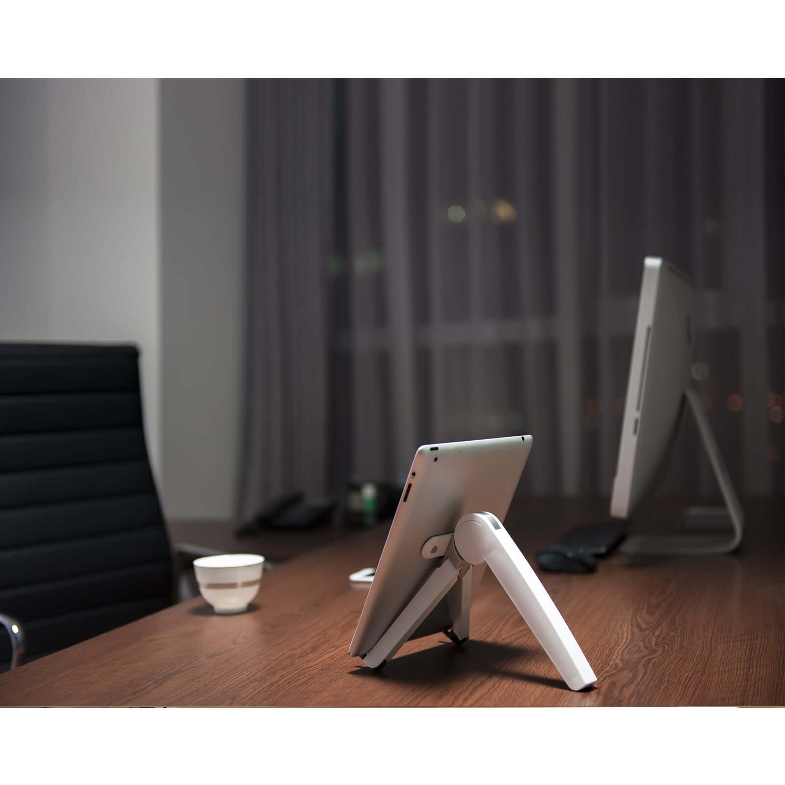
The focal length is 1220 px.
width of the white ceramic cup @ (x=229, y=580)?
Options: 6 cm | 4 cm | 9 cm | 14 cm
9 cm
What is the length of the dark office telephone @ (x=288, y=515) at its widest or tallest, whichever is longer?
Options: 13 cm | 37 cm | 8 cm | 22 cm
22 cm
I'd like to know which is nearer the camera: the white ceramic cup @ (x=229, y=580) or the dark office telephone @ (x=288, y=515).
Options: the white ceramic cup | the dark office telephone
the white ceramic cup
